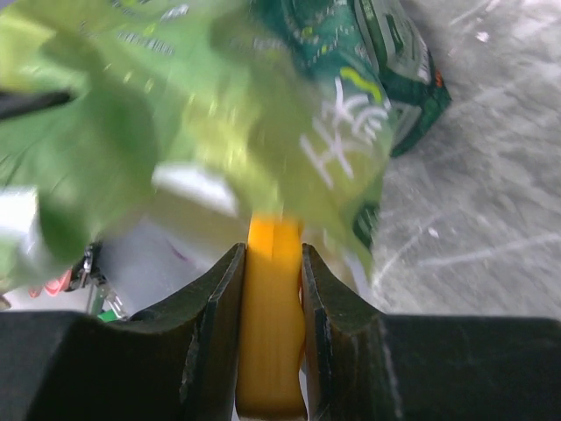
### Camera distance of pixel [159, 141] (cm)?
About 13.6 centimetres

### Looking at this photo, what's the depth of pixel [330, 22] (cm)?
About 16.3 centimetres

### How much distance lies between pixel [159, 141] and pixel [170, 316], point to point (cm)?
About 8.4 centimetres

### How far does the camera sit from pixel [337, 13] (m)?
About 0.163 metres

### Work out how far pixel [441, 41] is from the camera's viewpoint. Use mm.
About 236 millimetres

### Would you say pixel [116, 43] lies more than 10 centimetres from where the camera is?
Yes

